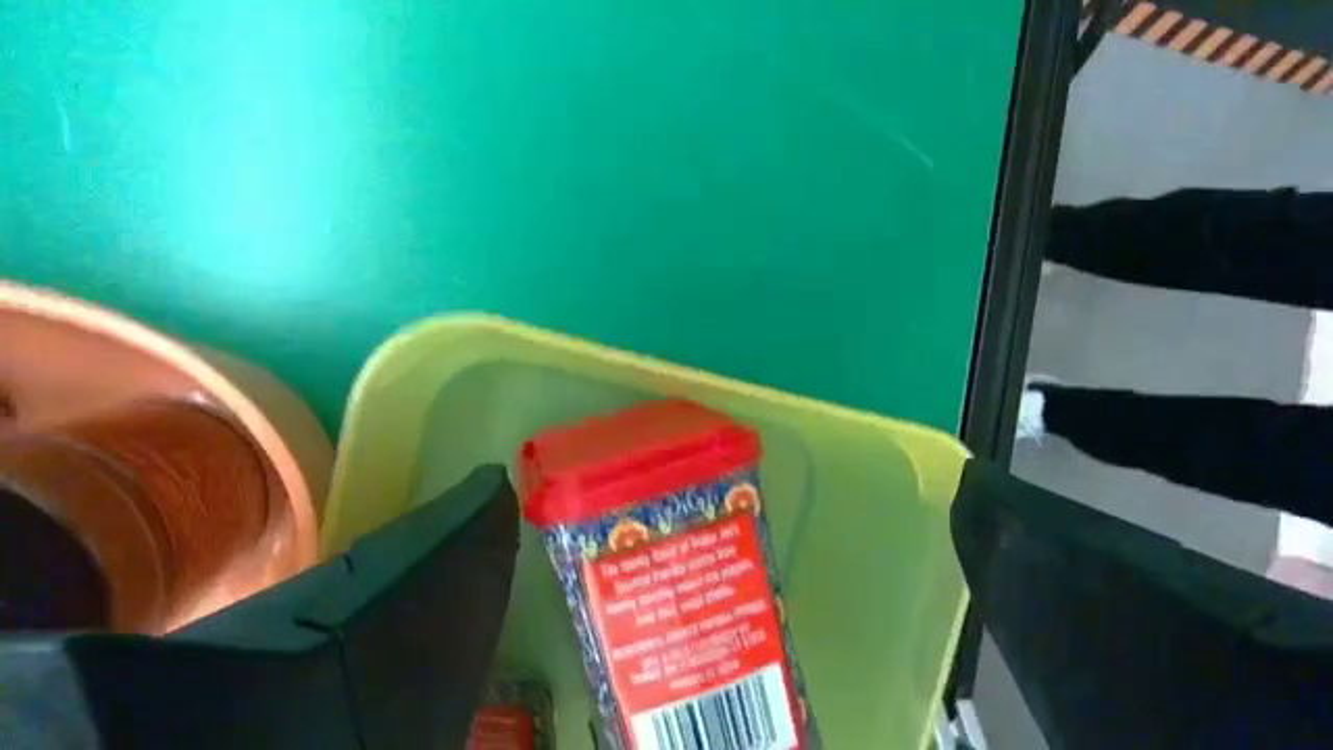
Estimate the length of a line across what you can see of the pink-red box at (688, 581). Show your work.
True size ≈ 3.9 cm
Edge pixels: (568, 602), (767, 568)
Size in the image = sqrt((767 - 568)^2 + (602 - 568)^2) = 202 px
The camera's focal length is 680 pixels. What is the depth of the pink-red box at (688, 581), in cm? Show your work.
Distance = focal length * true size / size in the image = 680 * 3.9 / 202 = 13.1 cm
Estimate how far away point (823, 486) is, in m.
0.20
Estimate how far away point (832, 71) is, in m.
0.20
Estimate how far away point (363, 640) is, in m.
0.06
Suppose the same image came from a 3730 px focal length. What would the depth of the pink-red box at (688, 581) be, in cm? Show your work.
Distance = focal length * true size / size in the image = 3730 * 3.9 / 202 = 72.0 cm
